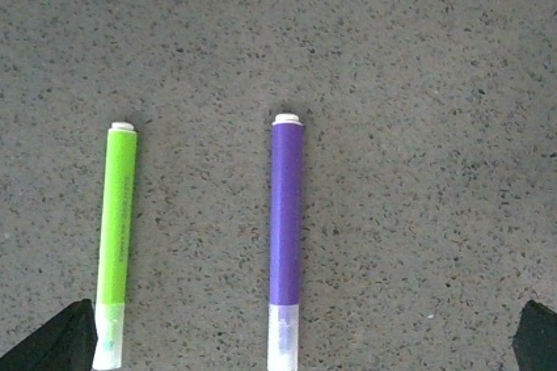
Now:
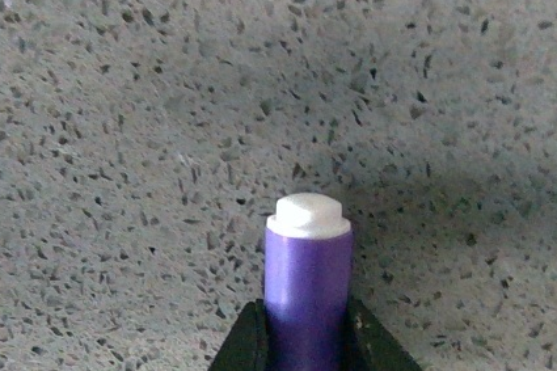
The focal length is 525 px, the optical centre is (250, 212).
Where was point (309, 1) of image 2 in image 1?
[317, 54]
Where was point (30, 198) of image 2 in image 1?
[201, 121]
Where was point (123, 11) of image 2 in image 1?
[248, 53]
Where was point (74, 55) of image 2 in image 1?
[226, 68]
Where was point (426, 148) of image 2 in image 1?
[357, 105]
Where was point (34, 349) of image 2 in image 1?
[193, 186]
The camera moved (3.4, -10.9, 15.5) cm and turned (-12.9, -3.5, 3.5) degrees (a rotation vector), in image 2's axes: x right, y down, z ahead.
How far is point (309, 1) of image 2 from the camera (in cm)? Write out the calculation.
Match in image 1: (317, 54)
Lens distortion: small
Without the rotation = (317, 54) rotated by (12.9, 3.5, -3.5) degrees = (344, -95)
Shift in y = -95 − 1 = -96 px
Pixels from centre = -95 − 212 = -307 px
Depth = (focal length × move down − pixels from centre × move ahead) / shift = (525 × (-10.9) − (-307) × 15.5) / (-96) = (-5722.5 − (-4758.5)) / (-96) = -964 / (-96) = 10.0 cm
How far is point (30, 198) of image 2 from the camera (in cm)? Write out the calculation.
Match in image 1: (201, 121)
Lens distortion: small
Without the rotation = (201, 121) rotated by (12.9, 3.5, -3.5) degrees = (222, -5)
Shift in y = -5 − 198 = -203 px
Pixels from centre = -5 − 212 = -217 px
Depth = (focal length × move down − pixels from centre × move ahead) / shift = (525 × (-10.9) − (-217) × 15.5) / (-203) = (-5722.5 − (-3363.5)) / (-203) = -2359 / (-203) = 11.6 cm
